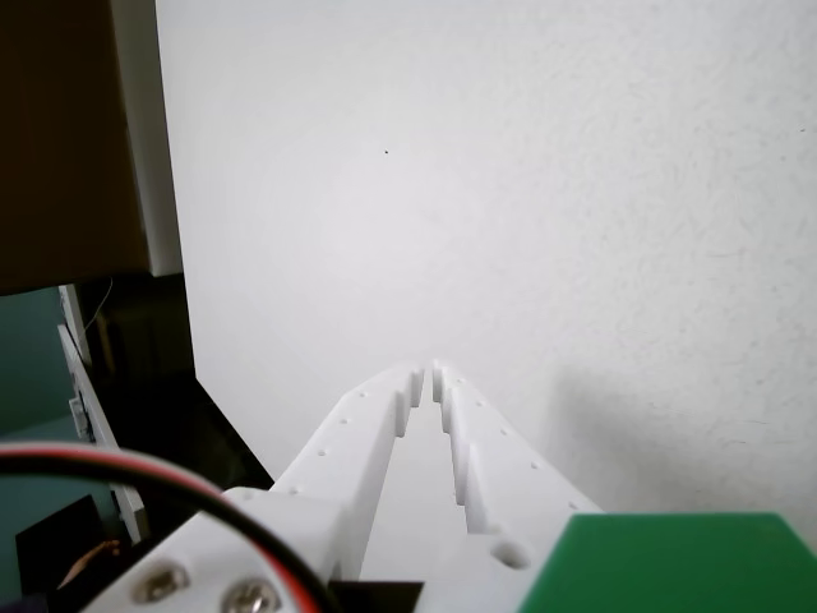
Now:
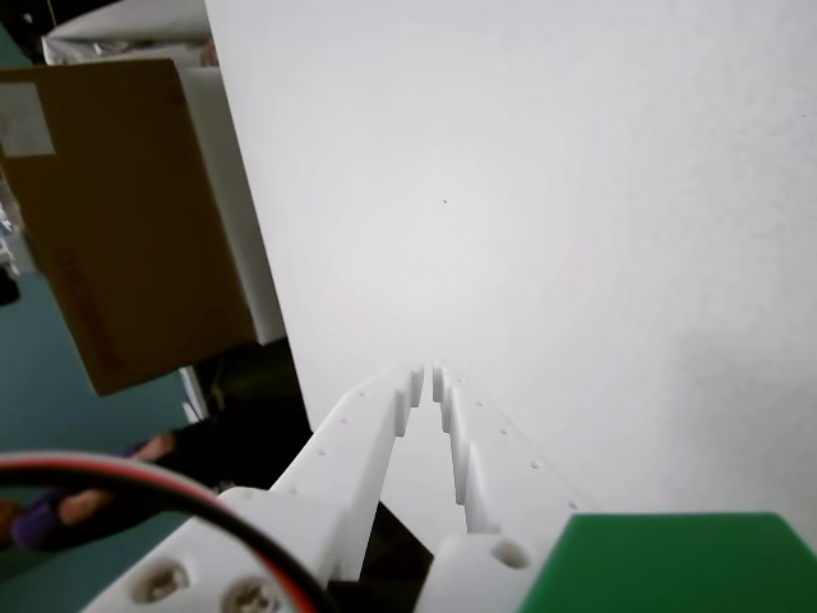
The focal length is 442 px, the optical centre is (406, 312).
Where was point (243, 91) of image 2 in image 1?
out of view
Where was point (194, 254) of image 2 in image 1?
[89, 161]
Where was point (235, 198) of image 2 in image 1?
[150, 107]
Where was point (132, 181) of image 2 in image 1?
[27, 61]
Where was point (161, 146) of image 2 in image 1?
[70, 26]
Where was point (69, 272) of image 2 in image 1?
out of view
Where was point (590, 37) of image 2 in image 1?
out of view
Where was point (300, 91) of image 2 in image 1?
out of view
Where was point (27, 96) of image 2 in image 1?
out of view
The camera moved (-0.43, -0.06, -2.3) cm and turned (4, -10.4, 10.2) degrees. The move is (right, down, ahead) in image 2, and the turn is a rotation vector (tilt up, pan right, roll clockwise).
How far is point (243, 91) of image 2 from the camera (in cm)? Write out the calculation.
Match in image 1: out of view, so can't triangulate
Depth by eye ≈ 34.7 cm
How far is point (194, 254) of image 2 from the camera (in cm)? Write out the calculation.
Match in image 1: (89, 161)
Lens distortion: small
Corrected for the turn = (89, 161) rotated by (-4, 10.4, -10.2) degrees = (185, 253)
Shift in x = 185 - 194 = -9 px, too small to triangulate
Depth by eye ≈ 73.8 cm
